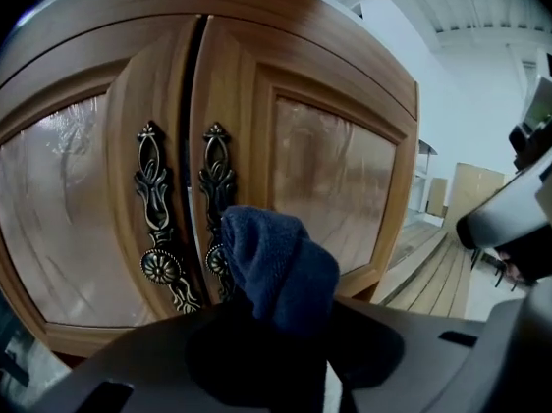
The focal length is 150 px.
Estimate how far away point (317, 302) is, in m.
0.07
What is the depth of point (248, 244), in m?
0.07
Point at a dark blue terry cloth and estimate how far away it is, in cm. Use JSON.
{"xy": [289, 278], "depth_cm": 7.2}
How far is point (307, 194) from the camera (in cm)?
11.8
